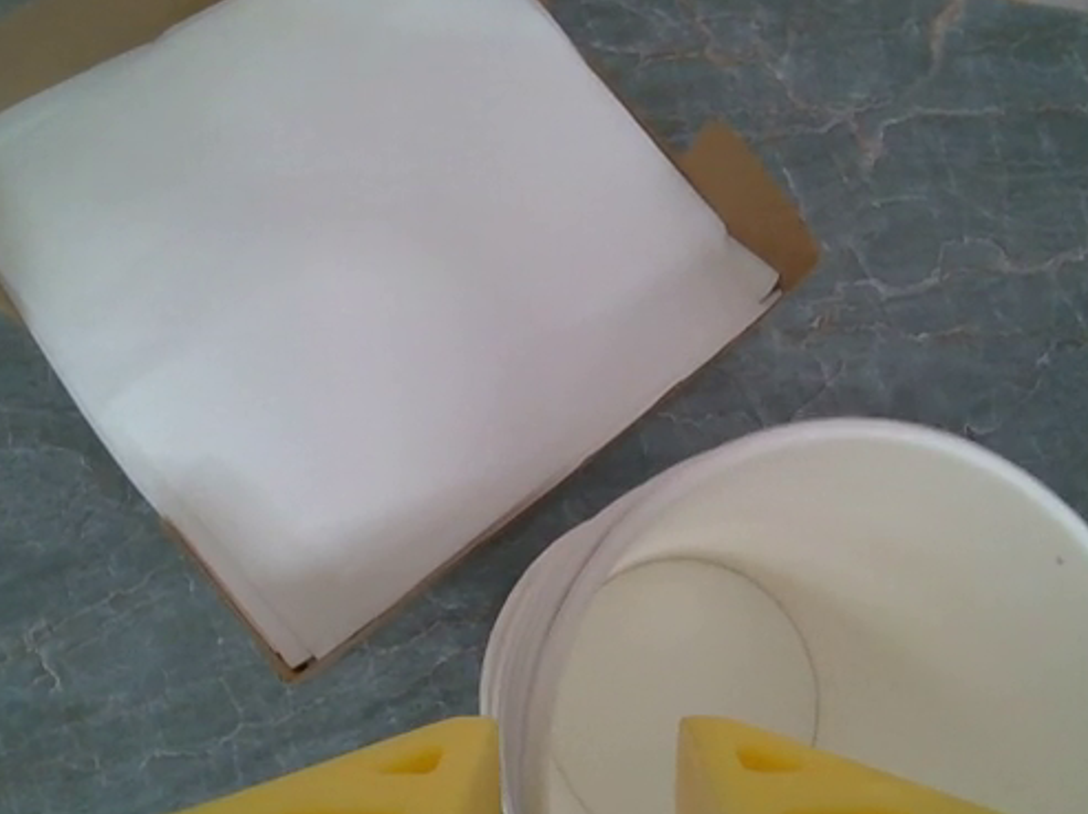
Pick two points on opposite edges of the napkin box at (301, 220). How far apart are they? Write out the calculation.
Actual span ≈ 20.9 cm
Edges: (78, 404), (551, 16)
Apparent span = √((551 - 78)² + (404 - 16)²) = 612 px
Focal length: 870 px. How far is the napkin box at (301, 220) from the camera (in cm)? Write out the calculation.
Depth = focal length × actual span / apparent span = 870 × 20.9 / 612 = 29.7 cm
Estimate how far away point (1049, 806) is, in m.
0.127
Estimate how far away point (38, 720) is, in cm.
26.7
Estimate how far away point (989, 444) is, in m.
0.336
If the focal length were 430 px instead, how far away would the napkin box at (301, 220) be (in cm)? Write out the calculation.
Depth = focal length × actual span / apparent span = 430 × 20.9 / 612 = 14.7 cm
